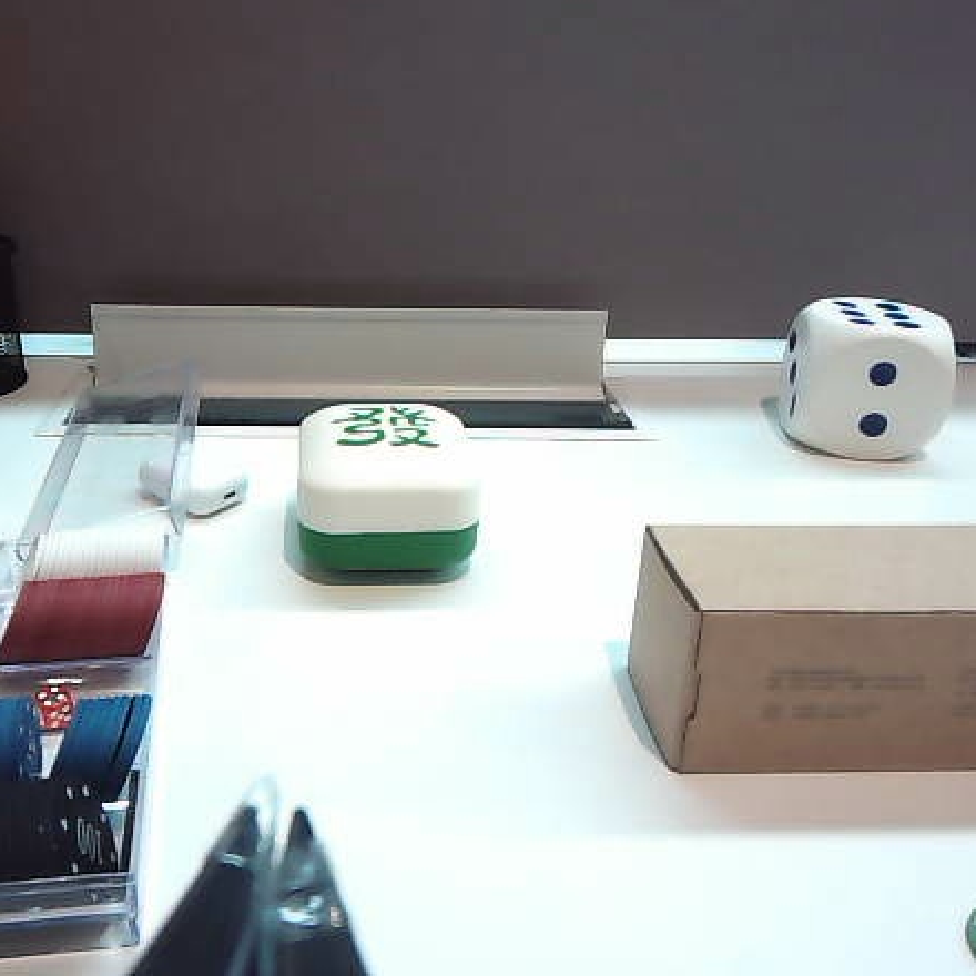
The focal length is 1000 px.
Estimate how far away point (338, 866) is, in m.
0.324
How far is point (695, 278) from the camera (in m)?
0.746
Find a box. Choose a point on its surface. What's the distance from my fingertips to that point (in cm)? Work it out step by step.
Where the fingertips would meet: at (268, 849), depth ≈ 9.5 cm
Box: at (859, 655), depth ≈ 34.6 cm
Forward = object depth - fingertip depth = 34.6 - 9.5 = 25.1 cm
Right of the fingertips ≈ 17.7 cm
Down from the fingertips ≈ 3.4 cm
Straight-line distance = √(forward² + right² + down²) = √(25.1² + 17.7² + 3.4²) = 30.9 cm
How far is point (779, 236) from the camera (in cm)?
73.3
